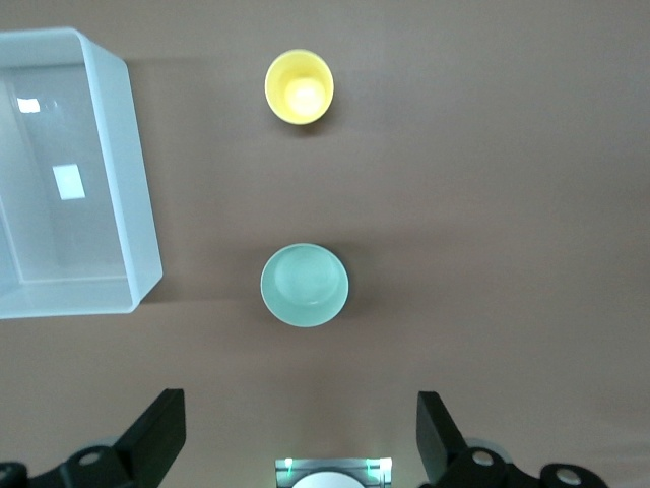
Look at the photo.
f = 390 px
1. Tell me how far into the scene the surface at (53, 412) sits, measured from the camera. Answer in inches.
25.6
2. Could you estimate how far the surface at (531, 177) is from the camera, in inches?
21.0
3. Give an estimate of the distance between the surface at (218, 133) and the surface at (411, 239). Answer in inches.
11.9
4. I'd like to know the distance between the surface at (53, 412) and the surface at (553, 344). Answer in inches.
32.1
